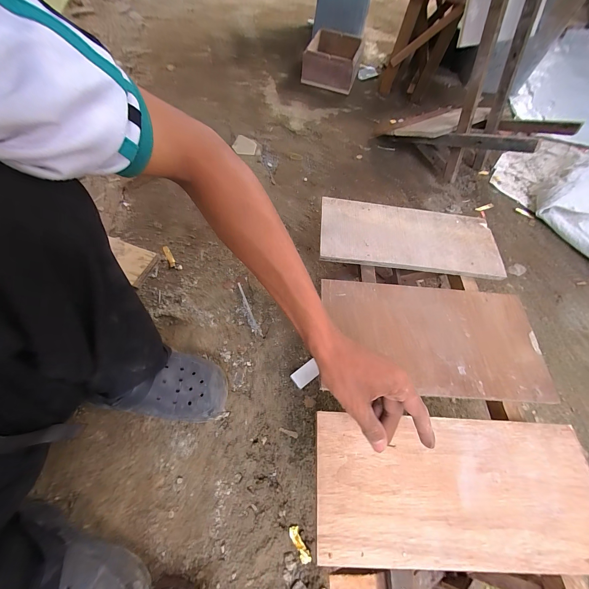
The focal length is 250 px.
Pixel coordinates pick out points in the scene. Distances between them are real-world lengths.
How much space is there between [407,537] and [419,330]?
0.831ft

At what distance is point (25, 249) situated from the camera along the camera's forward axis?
0.534ft

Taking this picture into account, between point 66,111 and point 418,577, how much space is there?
0.532 meters

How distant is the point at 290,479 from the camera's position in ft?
1.546

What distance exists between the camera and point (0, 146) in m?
0.130

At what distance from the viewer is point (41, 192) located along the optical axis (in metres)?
0.162

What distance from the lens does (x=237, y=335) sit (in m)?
0.577

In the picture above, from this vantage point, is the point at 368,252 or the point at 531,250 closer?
the point at 368,252

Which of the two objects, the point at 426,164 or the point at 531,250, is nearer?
the point at 531,250

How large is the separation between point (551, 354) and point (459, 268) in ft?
1.230

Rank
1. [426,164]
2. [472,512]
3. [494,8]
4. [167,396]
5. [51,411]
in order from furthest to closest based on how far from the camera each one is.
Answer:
[426,164]
[494,8]
[167,396]
[51,411]
[472,512]

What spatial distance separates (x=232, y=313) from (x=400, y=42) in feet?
4.082

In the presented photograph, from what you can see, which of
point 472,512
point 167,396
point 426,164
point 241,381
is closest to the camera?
point 472,512

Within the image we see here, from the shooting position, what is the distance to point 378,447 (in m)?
0.271

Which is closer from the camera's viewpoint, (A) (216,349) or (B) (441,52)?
(A) (216,349)

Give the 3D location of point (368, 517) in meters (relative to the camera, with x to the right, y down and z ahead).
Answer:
(0.085, 0.256, 0.292)

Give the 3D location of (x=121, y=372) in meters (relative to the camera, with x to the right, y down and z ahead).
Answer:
(-0.256, 0.115, 0.376)

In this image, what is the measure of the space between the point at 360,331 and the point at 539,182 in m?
0.993

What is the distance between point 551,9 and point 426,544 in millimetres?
1615

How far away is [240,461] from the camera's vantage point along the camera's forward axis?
0.482 m

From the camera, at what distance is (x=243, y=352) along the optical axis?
571mm

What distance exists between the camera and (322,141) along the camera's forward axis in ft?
2.967

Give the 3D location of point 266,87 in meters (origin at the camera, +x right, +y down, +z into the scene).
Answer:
(-0.113, -0.822, 1.013)
